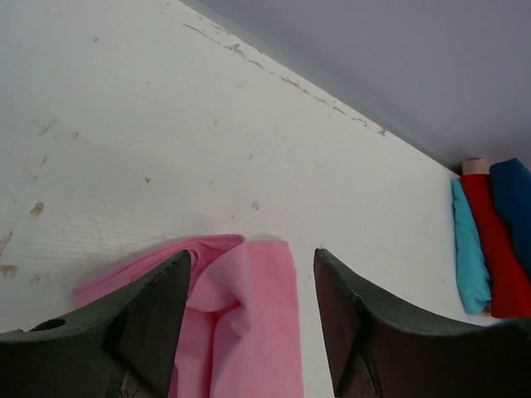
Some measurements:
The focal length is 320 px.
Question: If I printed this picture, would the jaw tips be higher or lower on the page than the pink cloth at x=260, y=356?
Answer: Higher.

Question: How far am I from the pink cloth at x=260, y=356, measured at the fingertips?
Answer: About 167 millimeters.

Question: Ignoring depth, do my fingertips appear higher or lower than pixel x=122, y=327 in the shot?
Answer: Higher.

